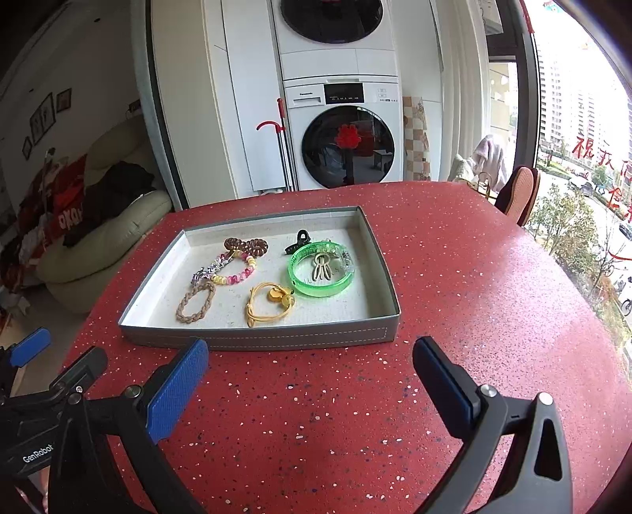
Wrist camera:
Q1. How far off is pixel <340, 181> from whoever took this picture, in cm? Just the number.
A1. 127.0

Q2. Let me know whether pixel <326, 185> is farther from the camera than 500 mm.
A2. Yes

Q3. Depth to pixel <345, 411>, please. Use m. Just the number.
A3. 0.160

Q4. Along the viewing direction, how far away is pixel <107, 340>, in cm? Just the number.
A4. 23.4

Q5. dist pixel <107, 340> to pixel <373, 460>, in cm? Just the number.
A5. 33.8

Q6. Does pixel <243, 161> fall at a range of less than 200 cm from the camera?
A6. Yes

